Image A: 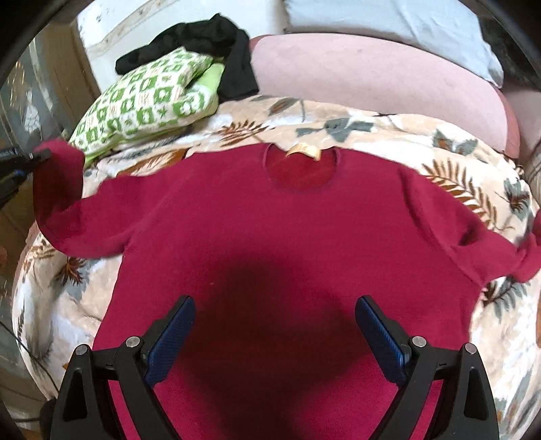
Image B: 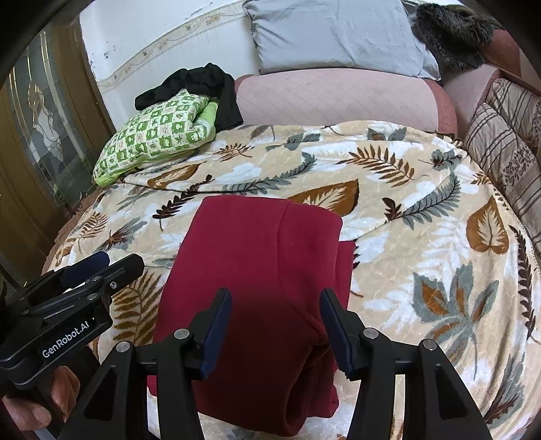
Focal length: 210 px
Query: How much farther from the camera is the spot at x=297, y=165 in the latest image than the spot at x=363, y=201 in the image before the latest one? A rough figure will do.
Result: 215 millimeters
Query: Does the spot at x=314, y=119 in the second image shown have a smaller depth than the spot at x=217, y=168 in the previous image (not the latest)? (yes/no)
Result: no
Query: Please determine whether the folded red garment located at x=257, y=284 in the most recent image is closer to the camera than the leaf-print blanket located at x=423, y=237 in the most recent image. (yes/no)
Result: yes
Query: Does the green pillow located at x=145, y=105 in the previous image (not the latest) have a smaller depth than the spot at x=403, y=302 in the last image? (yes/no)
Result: no
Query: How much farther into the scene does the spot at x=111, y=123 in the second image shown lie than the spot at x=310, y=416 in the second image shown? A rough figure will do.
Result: 690 millimeters
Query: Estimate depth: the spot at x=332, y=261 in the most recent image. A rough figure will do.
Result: 183 millimeters
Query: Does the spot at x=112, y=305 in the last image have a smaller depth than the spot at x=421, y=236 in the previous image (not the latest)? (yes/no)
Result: no
